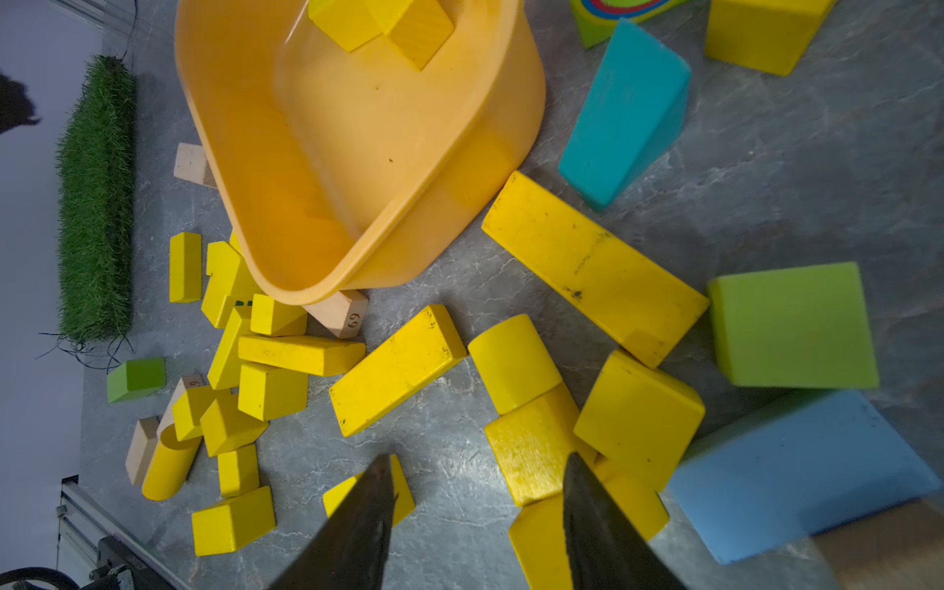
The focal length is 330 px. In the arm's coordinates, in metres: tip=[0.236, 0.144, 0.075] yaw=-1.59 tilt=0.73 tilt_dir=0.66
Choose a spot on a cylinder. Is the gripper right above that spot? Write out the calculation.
Cylinder: pixel (514, 360)
Where the gripper would land: (520, 438)
Offset right in the picture ≈ -0.005 m
Offset up in the picture ≈ 0.027 m
Picture right, in the arm's axes = (cos(yaw), sin(yaw)) = (cos(-1.59), sin(-1.59)) = (-0.019, -1.000)
Picture up, in the arm's axes = (-sin(yaw), cos(yaw)) = (1.000, -0.019)
Move = offset right × picture right + offset up × picture up = -0.005 × (-0.019, -1.000) + 0.027 × (1.000, -0.019) = (0.027, 0.004) m
Target = tip + move = (0.236, 0.144) + (0.027, 0.004) = (0.263, 0.148) m
Length of the move = √(0.027² + 0.004²) = 0.027 m
Lined up (within 0.02 m)? 0.027 ≥ 0.02, so no
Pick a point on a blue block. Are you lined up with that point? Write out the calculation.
Blue block: pixel (797, 480)
Where the gripper would land: (520, 438)
Offset right in the picture ≈ 0.081 m
Offset up in the picture ≈ -0.001 m
Picture right, in the arm's axes = (cos(yaw), sin(yaw)) = (cos(-1.59), sin(-1.59)) = (-0.019, -1.000)
Picture up, in the arm's axes = (-sin(yaw), cos(yaw)) = (1.000, -0.019)
Move = offset right × picture right + offset up × picture up = 0.081 × (-0.019, -1.000) + (-0.001) × (1.000, -0.019) = (-0.003, -0.081) m
Target = tip + move = (0.236, 0.144) + (-0.003, -0.081) = (0.233, 0.063) m
Length of the move = √((-0.003)² + (-0.081)²) = 0.081 m
Lined up (within 0.02 m)? 0.081 ≥ 0.02, so no
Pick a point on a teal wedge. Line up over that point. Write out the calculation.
Teal wedge: pixel (622, 111)
Where the gripper would land: (520, 438)
Offset right in the picture ≈ 0.038 m
Offset up in the picture ≈ 0.110 m
Picture right, in the arm's axes = (cos(yaw), sin(yaw)) = (cos(-1.59), sin(-1.59)) = (-0.019, -1.000)
Picture up, in the arm's axes = (-sin(yaw), cos(yaw)) = (1.000, -0.019)
Move = offset right × picture right + offset up × picture up = 0.038 × (-0.019, -1.000) + 0.110 × (1.000, -0.019) = (0.109, -0.040) m
Target = tip + move = (0.236, 0.144) + (0.109, -0.040) = (0.345, 0.104) m
Length of the move = √(0.109² + (-0.040)²) = 0.116 m
Lined up already (within 0.02 m)? 0.116 ≥ 0.02, so no
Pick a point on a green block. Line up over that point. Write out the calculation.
Green block: pixel (790, 326)
Where the gripper would land: (520, 438)
Offset right in the picture ≈ 0.078 m
Offset up in the picture ≈ 0.041 m
Picture right, in the arm's axes = (cos(yaw), sin(yaw)) = (cos(-1.59), sin(-1.59)) = (-0.019, -1.000)
Picture up, in the arm's axes = (-sin(yaw), cos(yaw)) = (1.000, -0.019)
Move = offset right × picture right + offset up × picture up = 0.078 × (-0.019, -1.000) + 0.041 × (1.000, -0.019) = (0.040, -0.079) m
Target = tip + move = (0.236, 0.144) + (0.040, -0.079) = (0.276, 0.065) m
Length of the move = √(0.040² + (-0.079)²) = 0.089 m
Lined up already (within 0.02 m)? 0.089 ≥ 0.02, so no
